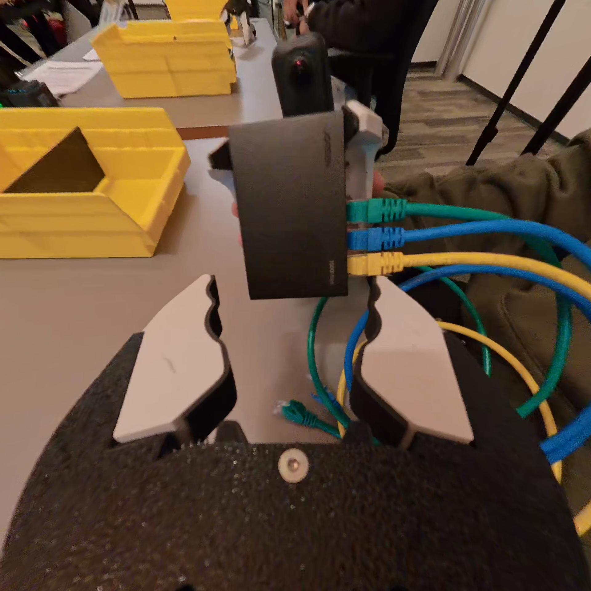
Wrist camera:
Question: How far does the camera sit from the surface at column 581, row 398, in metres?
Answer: Close to 0.184 metres.

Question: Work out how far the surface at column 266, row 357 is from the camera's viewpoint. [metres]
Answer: 0.255 metres.

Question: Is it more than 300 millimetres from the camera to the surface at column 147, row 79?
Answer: Yes.

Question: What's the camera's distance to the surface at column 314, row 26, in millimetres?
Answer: It's 777 millimetres away.

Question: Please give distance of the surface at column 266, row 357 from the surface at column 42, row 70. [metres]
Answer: approx 1.124 metres

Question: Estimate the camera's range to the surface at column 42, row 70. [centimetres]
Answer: Close to 73.0 centimetres.

